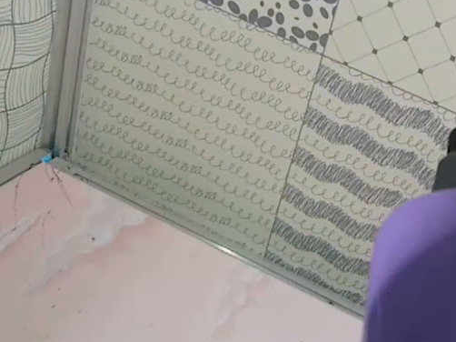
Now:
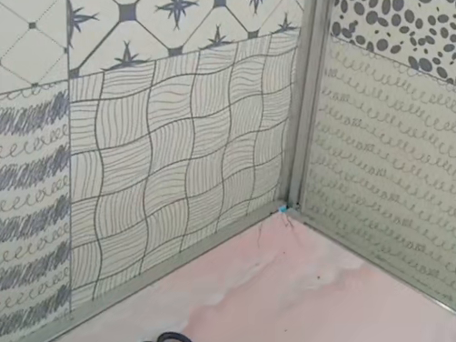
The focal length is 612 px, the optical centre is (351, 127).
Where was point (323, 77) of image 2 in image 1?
[94, 5]
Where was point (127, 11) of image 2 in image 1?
out of view
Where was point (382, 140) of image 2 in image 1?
[166, 80]
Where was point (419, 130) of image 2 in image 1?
[208, 70]
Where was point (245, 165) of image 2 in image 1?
out of view
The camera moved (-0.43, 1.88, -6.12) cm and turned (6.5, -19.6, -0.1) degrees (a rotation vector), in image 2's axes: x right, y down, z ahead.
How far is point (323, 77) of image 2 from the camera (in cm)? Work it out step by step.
Match in image 1: (94, 5)
Lens distortion: small, but non-square pixels can throw off triangulation
Depth by eye ≈ 97.6 cm
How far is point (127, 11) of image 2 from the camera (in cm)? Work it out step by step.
Match in image 1: out of view, so can't triangulate
Depth by eye ≈ 66.2 cm
